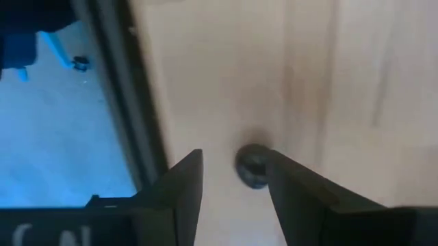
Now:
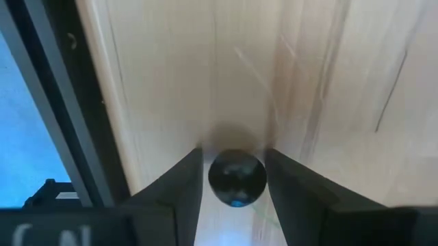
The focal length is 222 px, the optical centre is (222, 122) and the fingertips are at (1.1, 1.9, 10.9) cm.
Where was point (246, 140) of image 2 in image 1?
[267, 138]
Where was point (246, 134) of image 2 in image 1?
[267, 134]
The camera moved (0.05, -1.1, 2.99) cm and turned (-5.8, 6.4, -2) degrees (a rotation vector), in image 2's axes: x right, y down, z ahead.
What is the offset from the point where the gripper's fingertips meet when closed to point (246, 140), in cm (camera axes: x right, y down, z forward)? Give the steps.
Match in image 1: (267, 138)
Lens distortion: small
Without the rotation = (267, 138) rotated by (5.8, -6.4, 2) degrees = (241, 117)
Disparity in y = 117 − 140 = -23 px
Pixels from centre = 117 − 122 = -5 px
Depth = (focal length × move down − pixels from centre × move ahead) / disparity = (222 × (-1.1) − (-5) × 2.99) / (-23) = (-244.2 − (-14.95)) / (-23) = -229.25 / (-23) = 10.0 cm
Right of the camera = (x − centre x) × depth / focal length = (246 − 222) × 10.0 / 222 = 1.1 cm
Down from the camera = (y − centre y) × depth / focal length = (140 − 122) × 10.0 / 222 = 0.8 cm
Offset = (right, down, depth) − fingertips = (1.1, 0.8, 10.0) − (1.1, 1.9, 10.9) = (0.0, -1.1, -0.9) cm
Between the fingers? maybe
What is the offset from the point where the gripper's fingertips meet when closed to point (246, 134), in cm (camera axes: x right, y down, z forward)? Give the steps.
Match in image 1: (267, 134)
Lens distortion: small
Without the rotation = (267, 134) rotated by (5.8, -6.4, 2) degrees = (242, 113)
Disparity in y = 113 − 134 = -21 px
Pixels from centre = 113 − 122 = -9 px
Depth = (focal length × move down − pixels from centre × move ahead) / disparity = (222 × (-1.1) − (-9) × 2.99) / (-21) = (-244.2 − (-26.91)) / (-21) = -217.29 / (-21) = 10.3 cm
Right of the camera = (x − centre x) × depth / focal length = (246 − 222) × 10.3 / 222 = 1.1 cm
Down from the camera = (y − centre y) × depth / focal length = (134 − 122) × 10.3 / 222 = 0.6 cm
Offset = (right, down, depth) − fingertips = (1.1, 0.6, 10.3) − (1.1, 1.9, 10.9) = (0.0, -1.3, -0.6) cm
Between the fingers? maybe
